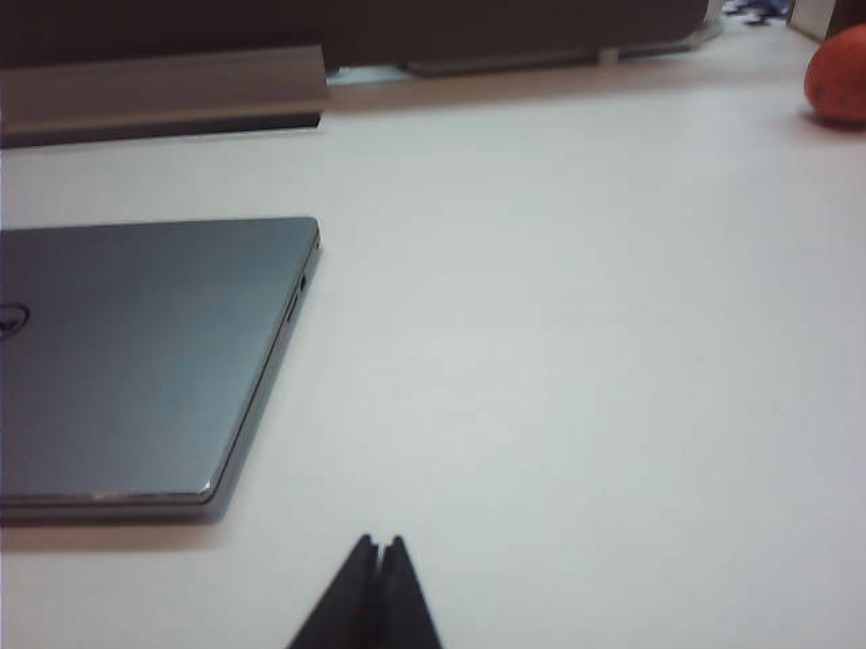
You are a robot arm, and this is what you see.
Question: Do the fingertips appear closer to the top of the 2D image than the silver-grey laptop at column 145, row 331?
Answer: No.

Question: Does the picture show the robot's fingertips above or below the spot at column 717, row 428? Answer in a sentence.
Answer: The robot's fingertips appear below the spot at column 717, row 428 in the picture.

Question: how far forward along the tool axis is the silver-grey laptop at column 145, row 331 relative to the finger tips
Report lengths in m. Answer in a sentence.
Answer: Depth-wise, along the approach, the silver-grey laptop at column 145, row 331 lies in front of the fingers by 0.210 meters.

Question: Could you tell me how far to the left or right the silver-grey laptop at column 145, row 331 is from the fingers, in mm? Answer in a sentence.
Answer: The lateral move that lines the hand up with the silver-grey laptop at column 145, row 331 is 151 millimeters to the left.

